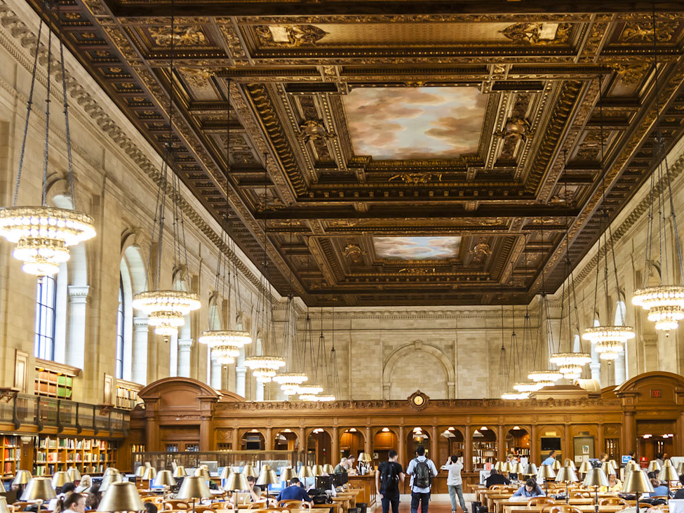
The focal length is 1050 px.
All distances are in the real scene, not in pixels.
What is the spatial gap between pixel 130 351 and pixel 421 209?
8.92 meters

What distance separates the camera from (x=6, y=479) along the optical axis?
60.9 feet

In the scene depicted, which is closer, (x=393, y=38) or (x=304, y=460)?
(x=393, y=38)

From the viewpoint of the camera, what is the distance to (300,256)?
37.7m

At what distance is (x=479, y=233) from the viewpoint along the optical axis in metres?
31.5

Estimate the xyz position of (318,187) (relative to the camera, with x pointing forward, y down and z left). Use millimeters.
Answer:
(27469, -1767, 573)

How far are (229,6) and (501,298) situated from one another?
31.6m

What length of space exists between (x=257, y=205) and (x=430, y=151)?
19.8 ft

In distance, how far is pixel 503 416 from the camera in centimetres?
3205

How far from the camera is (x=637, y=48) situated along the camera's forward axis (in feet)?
58.0

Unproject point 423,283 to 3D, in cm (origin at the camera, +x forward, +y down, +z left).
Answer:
(4247, 112, -333)

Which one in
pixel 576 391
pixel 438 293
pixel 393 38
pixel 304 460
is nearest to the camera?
pixel 393 38

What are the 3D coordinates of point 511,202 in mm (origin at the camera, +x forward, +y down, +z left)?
(27717, -1435, -4528)

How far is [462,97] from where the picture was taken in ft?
70.0

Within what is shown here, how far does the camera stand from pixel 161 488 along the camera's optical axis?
1751 centimetres

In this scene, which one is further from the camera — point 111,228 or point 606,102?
point 111,228

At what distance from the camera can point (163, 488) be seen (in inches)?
685

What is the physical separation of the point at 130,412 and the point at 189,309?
30.8 feet

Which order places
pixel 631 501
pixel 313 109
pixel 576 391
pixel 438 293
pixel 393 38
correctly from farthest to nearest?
1. pixel 438 293
2. pixel 576 391
3. pixel 313 109
4. pixel 393 38
5. pixel 631 501

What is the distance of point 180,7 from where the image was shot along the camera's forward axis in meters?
16.2

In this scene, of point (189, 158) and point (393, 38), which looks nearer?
point (393, 38)

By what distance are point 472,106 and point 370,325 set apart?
90.7 ft

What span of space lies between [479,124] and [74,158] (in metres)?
8.59
